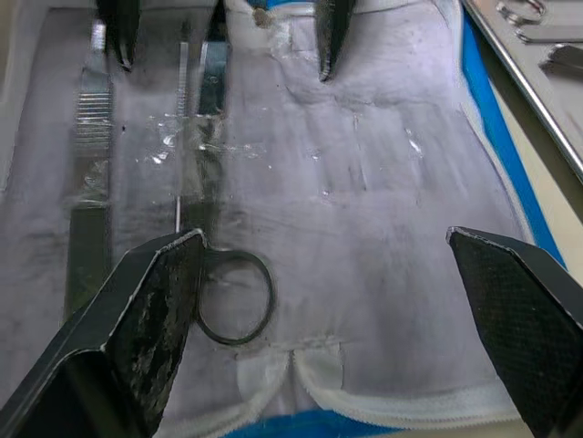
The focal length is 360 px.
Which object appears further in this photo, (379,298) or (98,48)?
(98,48)

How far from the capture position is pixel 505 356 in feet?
0.25

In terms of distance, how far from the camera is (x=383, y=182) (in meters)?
0.13

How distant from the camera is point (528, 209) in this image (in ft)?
0.44

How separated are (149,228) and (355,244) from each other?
68 mm

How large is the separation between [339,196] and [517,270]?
6.8 centimetres

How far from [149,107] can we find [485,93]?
14.4 cm

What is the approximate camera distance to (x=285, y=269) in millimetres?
116

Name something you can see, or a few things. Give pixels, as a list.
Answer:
- scissor rings (235, 297)

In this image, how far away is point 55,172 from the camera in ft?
0.39

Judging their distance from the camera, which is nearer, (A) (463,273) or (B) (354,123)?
(A) (463,273)

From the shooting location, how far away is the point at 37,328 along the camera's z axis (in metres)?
0.10

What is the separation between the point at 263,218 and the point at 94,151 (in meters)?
0.06

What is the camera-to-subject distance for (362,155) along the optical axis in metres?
0.14

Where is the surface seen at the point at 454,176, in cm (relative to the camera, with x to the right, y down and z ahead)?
(6.4, -1.5, 14.0)

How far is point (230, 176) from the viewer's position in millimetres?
125

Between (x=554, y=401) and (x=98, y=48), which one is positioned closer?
(x=554, y=401)

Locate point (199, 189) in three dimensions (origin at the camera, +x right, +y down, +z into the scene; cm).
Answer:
(-3.1, -0.9, 12.1)
